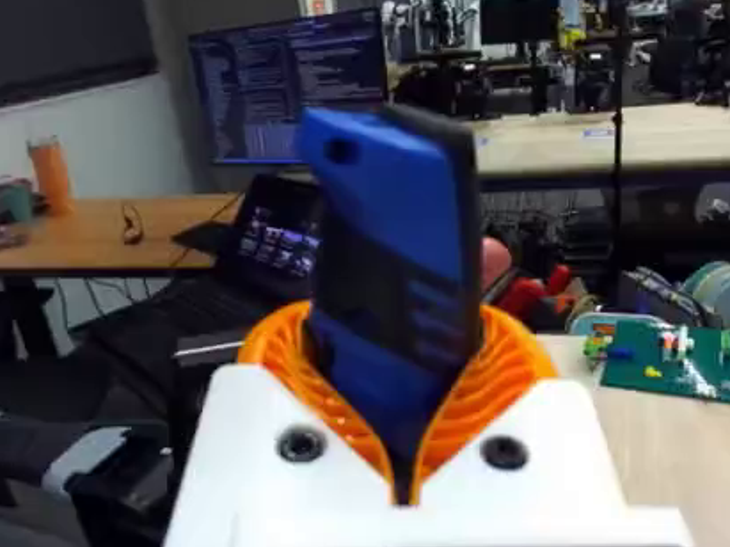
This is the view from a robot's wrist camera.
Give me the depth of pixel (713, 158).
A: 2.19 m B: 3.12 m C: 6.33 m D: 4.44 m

A

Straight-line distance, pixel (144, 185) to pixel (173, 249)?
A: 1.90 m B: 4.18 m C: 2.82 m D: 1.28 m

A

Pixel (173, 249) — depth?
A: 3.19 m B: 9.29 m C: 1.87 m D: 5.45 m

C

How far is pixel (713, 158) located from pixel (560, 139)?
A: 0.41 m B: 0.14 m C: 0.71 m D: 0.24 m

C

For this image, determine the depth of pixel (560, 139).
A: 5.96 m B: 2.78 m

B

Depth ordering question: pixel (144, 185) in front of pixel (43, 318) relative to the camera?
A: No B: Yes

A

